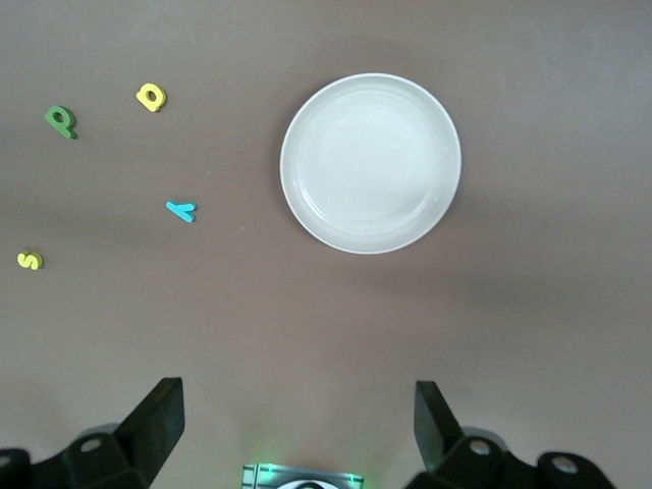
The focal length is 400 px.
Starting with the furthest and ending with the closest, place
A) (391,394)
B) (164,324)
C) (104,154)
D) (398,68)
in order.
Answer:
(391,394)
(164,324)
(104,154)
(398,68)

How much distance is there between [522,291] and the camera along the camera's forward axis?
51.2 centimetres

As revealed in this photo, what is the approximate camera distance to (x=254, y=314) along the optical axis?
0.53 m

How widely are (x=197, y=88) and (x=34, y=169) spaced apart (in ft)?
0.72

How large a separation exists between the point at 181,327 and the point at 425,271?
0.33 metres

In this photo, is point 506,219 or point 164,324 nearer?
point 506,219

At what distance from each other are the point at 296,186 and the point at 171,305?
0.779ft

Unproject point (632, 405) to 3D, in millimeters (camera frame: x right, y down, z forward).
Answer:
(452, 238, 581)

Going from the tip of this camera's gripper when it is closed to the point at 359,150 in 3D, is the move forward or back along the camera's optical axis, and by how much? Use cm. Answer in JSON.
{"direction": "forward", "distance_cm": 27.9}

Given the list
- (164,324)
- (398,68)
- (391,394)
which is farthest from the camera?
(391,394)

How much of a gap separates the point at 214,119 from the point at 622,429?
2.405 ft

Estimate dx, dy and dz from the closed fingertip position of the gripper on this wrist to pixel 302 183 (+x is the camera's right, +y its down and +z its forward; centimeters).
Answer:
(-2.0, -13.1, 28.8)

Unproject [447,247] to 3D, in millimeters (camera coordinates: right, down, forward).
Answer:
(148, 1, 490)

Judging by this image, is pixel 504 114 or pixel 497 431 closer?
pixel 504 114

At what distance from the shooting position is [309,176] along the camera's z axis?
45.2 centimetres

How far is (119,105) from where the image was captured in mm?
431

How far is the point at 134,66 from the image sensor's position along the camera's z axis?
1.367 feet

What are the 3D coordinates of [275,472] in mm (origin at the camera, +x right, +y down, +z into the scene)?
(-86, 368, 637)

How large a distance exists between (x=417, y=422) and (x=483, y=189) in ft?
1.24

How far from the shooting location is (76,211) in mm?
475

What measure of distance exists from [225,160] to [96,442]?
0.38m

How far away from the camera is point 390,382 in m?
0.57

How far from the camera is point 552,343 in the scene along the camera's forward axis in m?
0.54

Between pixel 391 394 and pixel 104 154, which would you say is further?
pixel 391 394

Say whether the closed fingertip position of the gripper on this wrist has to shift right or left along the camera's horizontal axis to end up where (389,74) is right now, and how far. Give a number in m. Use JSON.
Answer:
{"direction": "right", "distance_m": 0.073}

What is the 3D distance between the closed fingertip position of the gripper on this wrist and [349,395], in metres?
0.45

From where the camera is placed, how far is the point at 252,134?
0.44m
